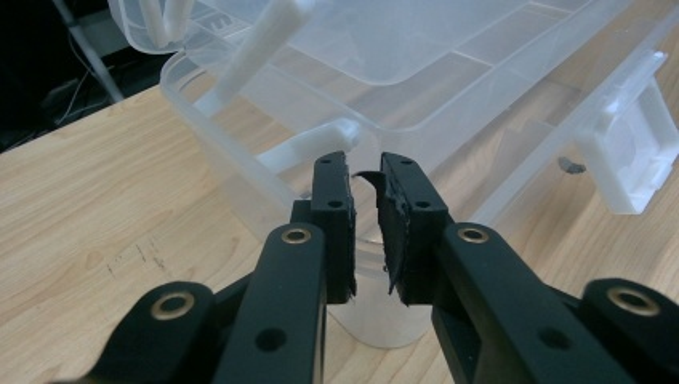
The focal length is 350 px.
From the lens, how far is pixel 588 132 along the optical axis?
0.16 metres

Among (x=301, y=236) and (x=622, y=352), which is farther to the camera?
(x=301, y=236)

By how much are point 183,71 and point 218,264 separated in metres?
0.12

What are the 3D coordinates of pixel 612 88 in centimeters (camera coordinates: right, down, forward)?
(12.4, -4.7, 15.6)

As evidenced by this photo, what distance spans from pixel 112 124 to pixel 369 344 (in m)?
0.32

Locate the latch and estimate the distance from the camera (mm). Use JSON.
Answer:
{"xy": [633, 160], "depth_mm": 179}

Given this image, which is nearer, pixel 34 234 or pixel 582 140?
pixel 582 140

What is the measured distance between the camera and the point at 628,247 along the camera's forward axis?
0.704ft

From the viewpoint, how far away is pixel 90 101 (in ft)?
5.08

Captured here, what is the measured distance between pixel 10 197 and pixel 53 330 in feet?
0.48

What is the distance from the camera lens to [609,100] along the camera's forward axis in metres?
0.15

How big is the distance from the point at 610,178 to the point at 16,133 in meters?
1.82

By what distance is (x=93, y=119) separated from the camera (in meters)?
0.35

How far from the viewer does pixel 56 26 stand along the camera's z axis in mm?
1339

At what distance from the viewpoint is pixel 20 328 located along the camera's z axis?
207 millimetres

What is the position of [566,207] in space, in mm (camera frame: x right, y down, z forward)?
(156, 10, 238)

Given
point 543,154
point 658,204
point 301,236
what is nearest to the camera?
point 301,236

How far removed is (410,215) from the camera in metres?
0.08
